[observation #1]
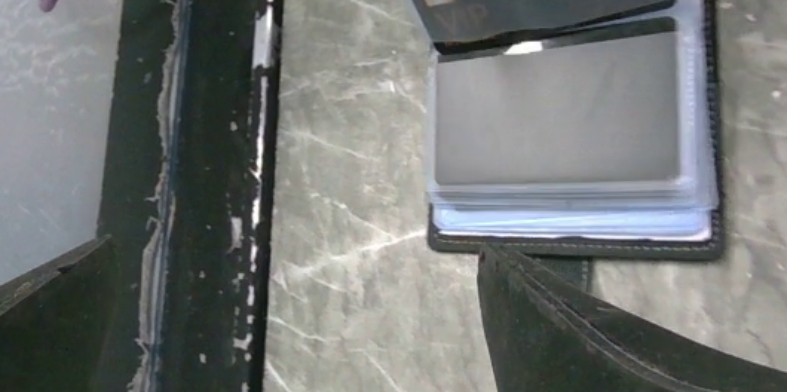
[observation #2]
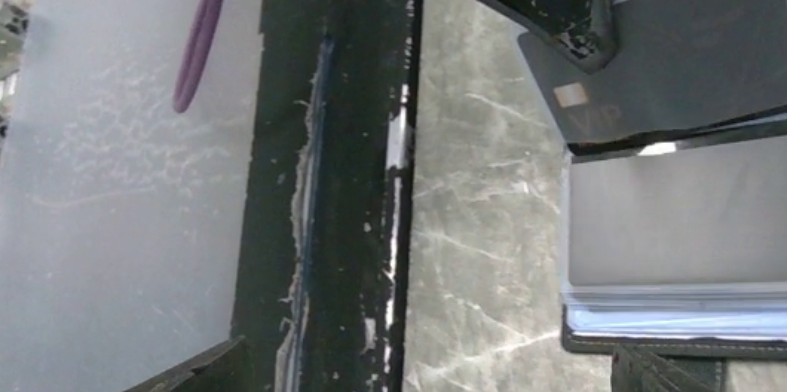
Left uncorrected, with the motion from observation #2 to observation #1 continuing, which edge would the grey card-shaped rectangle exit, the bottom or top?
Top
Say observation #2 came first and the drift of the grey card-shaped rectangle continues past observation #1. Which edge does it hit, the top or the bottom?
The top
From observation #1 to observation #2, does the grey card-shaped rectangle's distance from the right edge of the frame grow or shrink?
Shrink
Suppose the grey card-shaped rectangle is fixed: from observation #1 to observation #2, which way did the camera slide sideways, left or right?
Left
